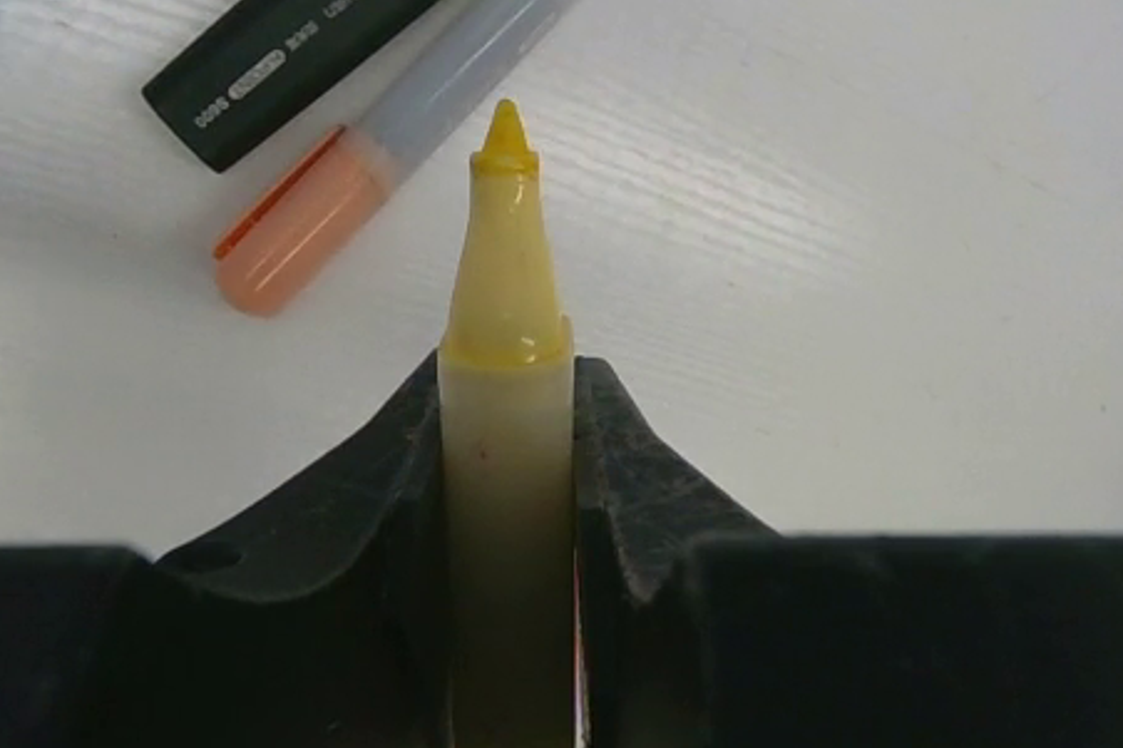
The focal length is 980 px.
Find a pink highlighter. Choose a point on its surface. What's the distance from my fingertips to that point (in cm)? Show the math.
Where the fingertips would meet: at (523, 371), depth: about 14.9 cm
Pink highlighter: at (314, 212), depth: about 20.5 cm
Ahead = object depth - fingertip depth = 20.5 - 14.9 = 5.6 cm
Right of the fingertips: about -4.6 cm
Down from the fingertips: about -2.7 cm
Distance = sqrt(ahead^2 + right^2 + down^2) = sqrt(5.6^2 + (-4.6)^2 + (-2.7)^2) = 7.7 cm
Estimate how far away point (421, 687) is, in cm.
8.6
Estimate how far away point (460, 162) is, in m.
0.23
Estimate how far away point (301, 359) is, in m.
0.23
